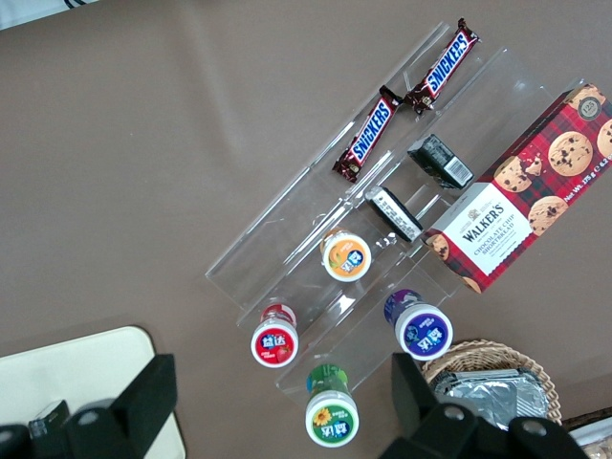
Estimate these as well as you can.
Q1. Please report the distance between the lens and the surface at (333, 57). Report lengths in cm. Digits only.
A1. 55.7

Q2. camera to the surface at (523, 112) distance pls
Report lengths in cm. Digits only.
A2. 56.2

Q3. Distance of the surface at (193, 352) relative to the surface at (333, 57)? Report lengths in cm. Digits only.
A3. 49.5

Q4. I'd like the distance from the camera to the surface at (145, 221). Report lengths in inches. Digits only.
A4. 22.5

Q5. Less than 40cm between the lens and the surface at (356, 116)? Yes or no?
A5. No.

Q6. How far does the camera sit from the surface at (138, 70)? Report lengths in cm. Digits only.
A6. 55.0

